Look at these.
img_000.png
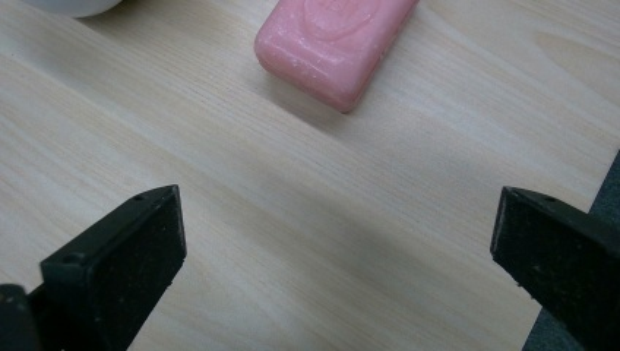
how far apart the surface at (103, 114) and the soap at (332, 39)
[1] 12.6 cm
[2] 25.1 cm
1
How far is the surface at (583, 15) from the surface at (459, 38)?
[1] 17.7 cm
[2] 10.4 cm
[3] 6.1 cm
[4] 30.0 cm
3
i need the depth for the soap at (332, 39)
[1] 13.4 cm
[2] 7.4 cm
1
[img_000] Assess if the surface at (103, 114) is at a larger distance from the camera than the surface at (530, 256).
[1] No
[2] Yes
2
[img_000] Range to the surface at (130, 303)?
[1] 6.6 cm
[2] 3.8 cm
1
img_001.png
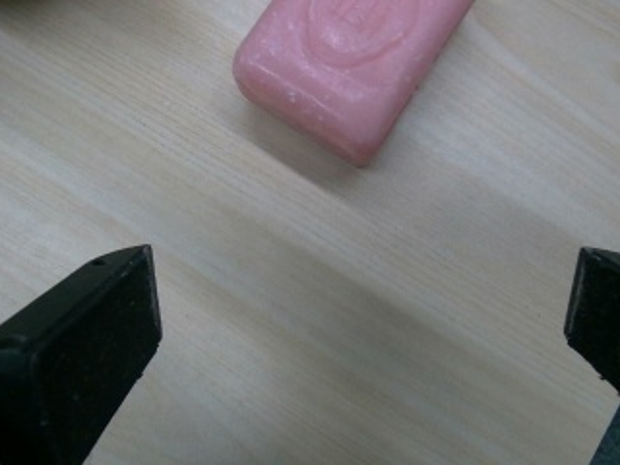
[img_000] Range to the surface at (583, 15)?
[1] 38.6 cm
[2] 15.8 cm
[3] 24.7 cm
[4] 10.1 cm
2
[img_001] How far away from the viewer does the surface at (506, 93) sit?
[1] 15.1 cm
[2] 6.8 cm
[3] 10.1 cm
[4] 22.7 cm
1
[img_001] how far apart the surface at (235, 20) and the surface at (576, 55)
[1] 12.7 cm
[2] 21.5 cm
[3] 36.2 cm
1
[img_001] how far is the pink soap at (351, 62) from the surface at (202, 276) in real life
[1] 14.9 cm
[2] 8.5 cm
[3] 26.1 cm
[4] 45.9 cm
2
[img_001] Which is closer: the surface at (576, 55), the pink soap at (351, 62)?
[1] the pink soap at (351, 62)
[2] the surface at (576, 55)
1
